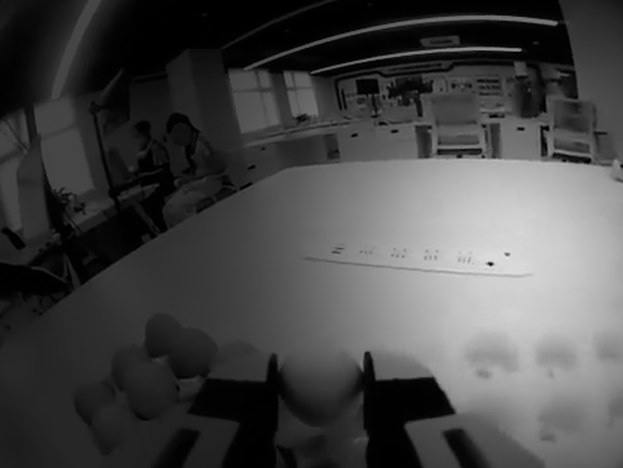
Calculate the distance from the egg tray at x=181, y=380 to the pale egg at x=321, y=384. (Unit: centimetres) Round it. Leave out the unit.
12

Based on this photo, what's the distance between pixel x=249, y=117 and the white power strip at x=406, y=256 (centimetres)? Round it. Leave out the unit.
551

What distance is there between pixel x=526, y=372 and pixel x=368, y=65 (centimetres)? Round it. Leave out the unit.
691

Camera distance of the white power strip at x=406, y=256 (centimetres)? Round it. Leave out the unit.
32

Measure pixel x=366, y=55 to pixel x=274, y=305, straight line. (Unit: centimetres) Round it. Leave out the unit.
655

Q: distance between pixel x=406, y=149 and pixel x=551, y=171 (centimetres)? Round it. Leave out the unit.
184

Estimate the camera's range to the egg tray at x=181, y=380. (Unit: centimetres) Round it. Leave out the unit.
16

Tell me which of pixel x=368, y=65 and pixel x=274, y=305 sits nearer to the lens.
pixel x=274, y=305

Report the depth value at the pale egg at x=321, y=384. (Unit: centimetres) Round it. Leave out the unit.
10

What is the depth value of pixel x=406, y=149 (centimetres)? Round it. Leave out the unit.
222

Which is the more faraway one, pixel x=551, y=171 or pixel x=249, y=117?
pixel x=249, y=117

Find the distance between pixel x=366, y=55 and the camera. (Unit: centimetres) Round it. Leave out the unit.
518

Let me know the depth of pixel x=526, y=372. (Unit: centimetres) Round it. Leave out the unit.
13

